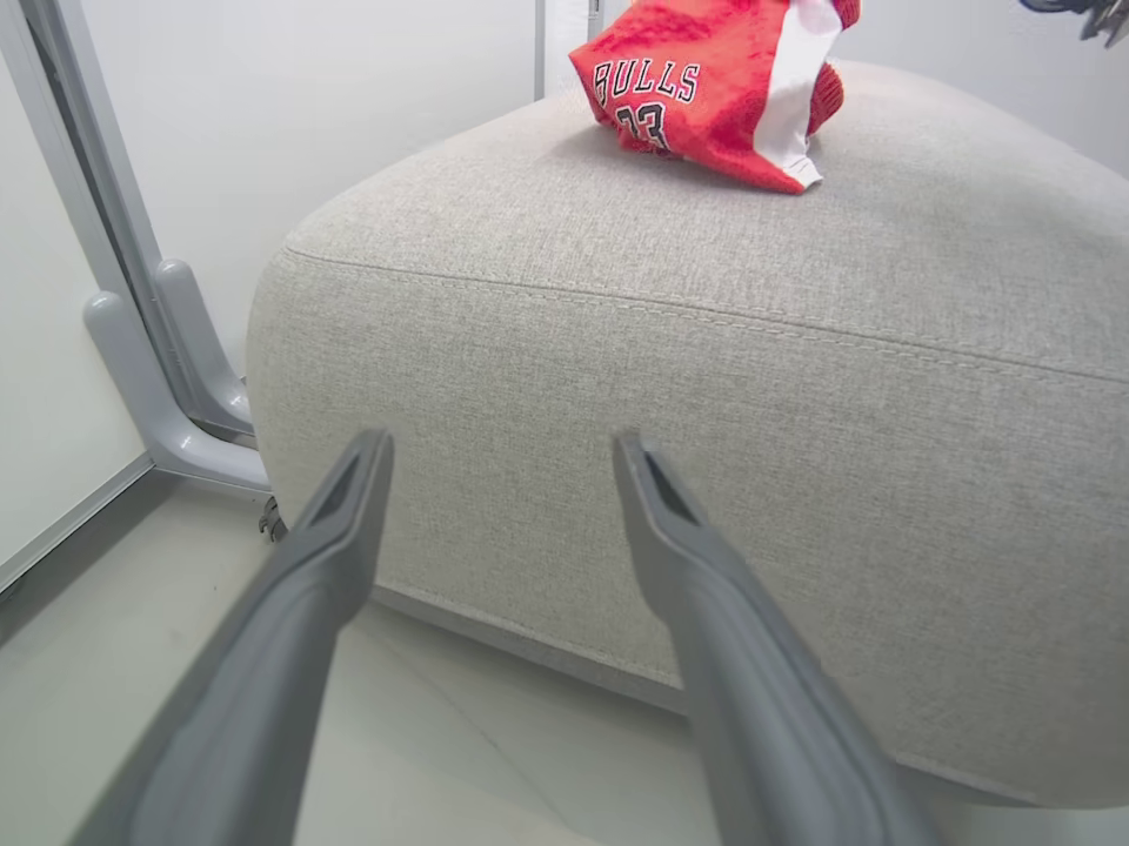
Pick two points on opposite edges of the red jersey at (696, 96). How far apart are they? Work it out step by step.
Actual span ≈ 13.3 cm
Opposite edges: (587, 96), (843, 96)
Span in the image = 843 − 587 = 256 px
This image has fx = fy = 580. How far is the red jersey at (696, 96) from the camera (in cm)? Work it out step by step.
Distance from the camera = focal length × actual span ÷ span in the image = 580 × 13.3 ÷ 256 = 30.1 cm
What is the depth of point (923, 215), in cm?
25.3
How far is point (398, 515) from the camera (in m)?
0.336
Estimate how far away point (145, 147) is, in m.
0.506
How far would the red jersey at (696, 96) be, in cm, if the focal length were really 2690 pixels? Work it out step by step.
Distance from the camera = focal length × actual span ÷ span in the image = 2690 × 13.3 ÷ 256 = 139.8 cm
